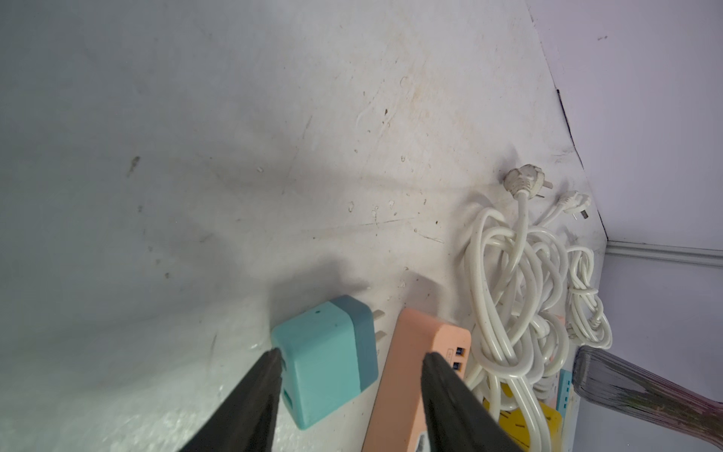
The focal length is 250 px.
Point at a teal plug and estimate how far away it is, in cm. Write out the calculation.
Position in the image: (325, 352)
Opposite edges: (306, 311), (349, 400)
Apparent size = sqrt((349 - 306)^2 + (400 - 311)^2) = 99 px
Physical size ≈ 4.6 cm
Distance = focal length * physical size / apparent size = 250 * 4.6 / 99 = 11.6 cm
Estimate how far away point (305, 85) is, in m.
0.126
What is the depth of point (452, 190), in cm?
20.9
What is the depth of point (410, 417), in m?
0.154
